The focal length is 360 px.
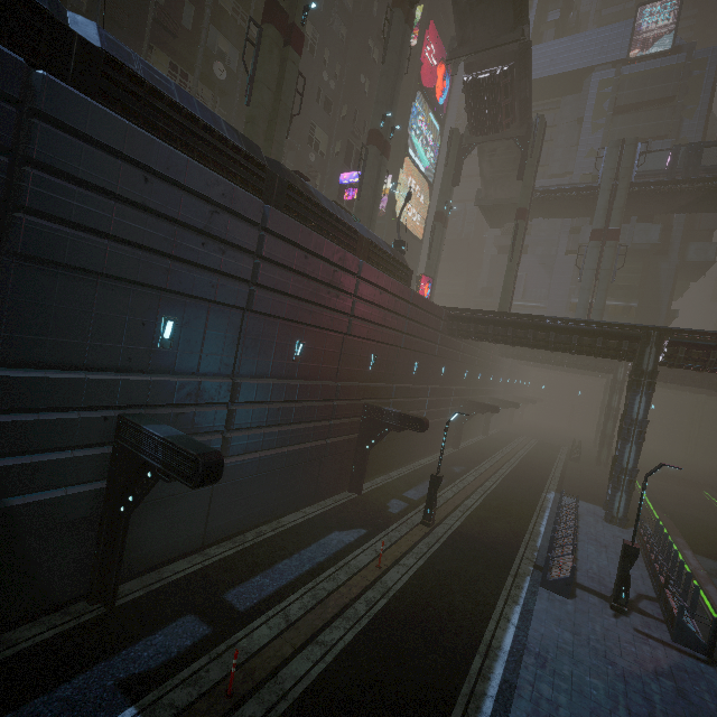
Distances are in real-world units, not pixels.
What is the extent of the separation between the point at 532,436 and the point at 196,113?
5428 centimetres

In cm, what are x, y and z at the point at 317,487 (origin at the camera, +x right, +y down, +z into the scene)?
(-199, 631, 1747)

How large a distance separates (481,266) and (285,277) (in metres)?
57.9

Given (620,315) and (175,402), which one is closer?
(175,402)

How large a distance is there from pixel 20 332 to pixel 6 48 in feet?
17.3

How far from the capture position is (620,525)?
21.6m

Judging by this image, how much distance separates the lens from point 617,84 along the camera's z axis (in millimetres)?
44031

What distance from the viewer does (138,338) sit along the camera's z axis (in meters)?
9.48

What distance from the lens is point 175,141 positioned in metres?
9.90

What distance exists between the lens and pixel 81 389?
27.6 ft

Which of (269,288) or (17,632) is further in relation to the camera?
(269,288)

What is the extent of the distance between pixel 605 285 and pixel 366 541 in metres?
30.5

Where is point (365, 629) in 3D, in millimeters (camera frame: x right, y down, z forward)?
(204, 7594, 10062)

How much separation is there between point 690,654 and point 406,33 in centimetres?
3508

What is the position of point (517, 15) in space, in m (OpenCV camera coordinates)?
(11.19, -24.23, 25.30)

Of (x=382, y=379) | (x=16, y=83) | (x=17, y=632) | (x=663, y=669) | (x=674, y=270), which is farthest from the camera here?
(x=674, y=270)

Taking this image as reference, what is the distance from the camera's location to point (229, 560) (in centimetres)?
1192

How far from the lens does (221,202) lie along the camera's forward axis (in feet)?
34.7

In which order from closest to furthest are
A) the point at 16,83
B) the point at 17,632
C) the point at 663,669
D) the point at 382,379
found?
1. the point at 16,83
2. the point at 17,632
3. the point at 663,669
4. the point at 382,379

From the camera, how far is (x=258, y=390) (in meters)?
13.0

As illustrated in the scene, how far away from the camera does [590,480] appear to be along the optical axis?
32.1 metres

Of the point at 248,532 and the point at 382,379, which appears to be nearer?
the point at 248,532

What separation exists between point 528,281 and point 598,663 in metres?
48.2
